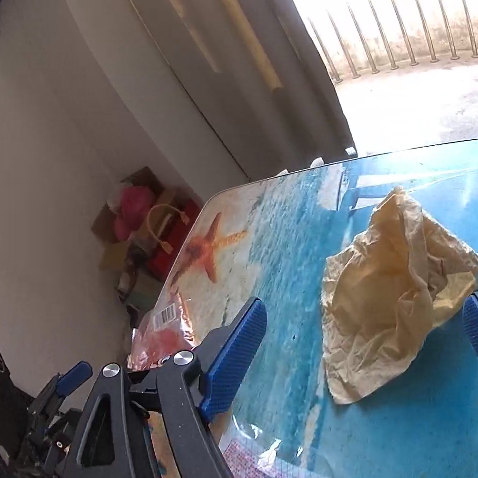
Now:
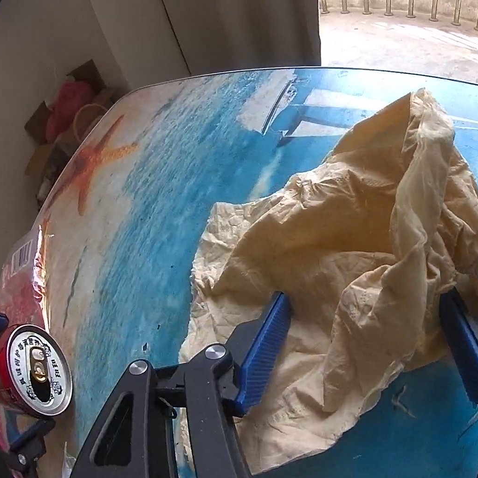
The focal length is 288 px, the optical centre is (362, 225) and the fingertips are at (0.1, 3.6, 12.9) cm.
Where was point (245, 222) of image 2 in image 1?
[341, 265]
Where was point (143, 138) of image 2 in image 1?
[250, 226]
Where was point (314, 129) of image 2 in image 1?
[367, 202]
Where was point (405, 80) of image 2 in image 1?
[413, 154]
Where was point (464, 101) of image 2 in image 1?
[450, 157]
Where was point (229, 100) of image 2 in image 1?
[306, 192]
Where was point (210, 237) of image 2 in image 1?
[326, 279]
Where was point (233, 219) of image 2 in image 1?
[335, 264]
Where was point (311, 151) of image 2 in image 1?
[367, 216]
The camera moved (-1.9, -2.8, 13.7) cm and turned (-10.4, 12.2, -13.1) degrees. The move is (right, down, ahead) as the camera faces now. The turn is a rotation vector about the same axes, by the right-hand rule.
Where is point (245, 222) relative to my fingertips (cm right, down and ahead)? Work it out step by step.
Match in image 1: (341, 265)
Lens distortion: too large to triangulate
Depth ≈ 14.2 cm
Right of the camera ≈ -6.2 cm
Down from the camera ≈ -0.2 cm
From the fingertips = (right, down, depth) - fingertips = (-6.2, -0.2, 14.2) - (0.1, 3.6, 12.9) = (-6.3, -3.8, 1.3) cm
Between the fingers? no
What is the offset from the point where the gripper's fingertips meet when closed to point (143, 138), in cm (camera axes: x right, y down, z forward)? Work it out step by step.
Match in image 1: (250, 226)
Lens distortion: too large to triangulate
Depth ≈ 20.5 cm
Right of the camera ≈ -20.9 cm
Down from the camera ≈ -8.3 cm
From the fingertips = (right, down, depth) - fingertips = (-20.9, -8.3, 20.5) - (0.1, 3.6, 12.9) = (-21.0, -11.9, 7.6) cm
Between the fingers? no
